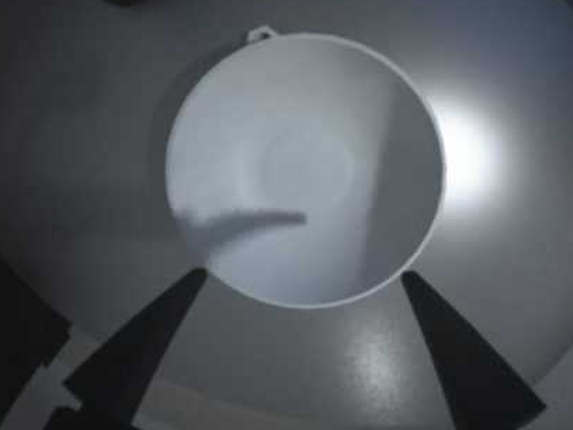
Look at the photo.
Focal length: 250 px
<question>Distance from the end of the fingers to the nut, please.
A) 30.2 centimetres B) 14.9 centimetres C) 21.2 centimetres D) 10.5 centimetres</question>
<answer>B</answer>
<question>Compute the x-y correction (end-effector frame, no approach) needed to point the gripper at point column 523, row 163.
A) left by 19.0 centimetres, down by 4.8 centimetres B) left by 19.0 centimetres, up by 4.8 centimetres C) right by 19.0 centimetres, down by 4.8 centimetres D) right by 19.0 centimetres, up by 4.8 centimetres</question>
<answer>D</answer>
<question>Need to align with point column 270, row 121: what's my horizontal and vertical correction?
A) right by 2.4 centimetres, up by 7.0 centimetres B) left by 2.4 centimetres, down by 7.0 centimetres C) left by 2.4 centimetres, up by 7.0 centimetres D) right by 2.4 centimetres, down by 7.0 centimetres</question>
<answer>C</answer>
<question>How do I reposition the tool tip sideways and up or down so it's aimed at point column 99, row 72?
A) right by 18.1 centimetres, up by 13.4 centimetres B) left by 18.1 centimetres, up by 13.4 centimetres C) right by 18.1 centimetres, down by 13.4 centimetres D) left by 18.1 centimetres, down by 13.4 centimetres</question>
<answer>B</answer>
<question>How far are the fingers' ends from the bowl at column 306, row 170?
A) 11.6 centimetres B) 7.8 centimetres C) 17.1 centimetres D) 25.4 centimetres</question>
<answer>B</answer>
<question>From the tips of the fingers, how far forward along the approach axis is point column 99, row 72?
A) 11.8 centimetres B) 3.9 centimetres C) 20.5 centimetres D) 6.8 centimetres</question>
<answer>D</answer>
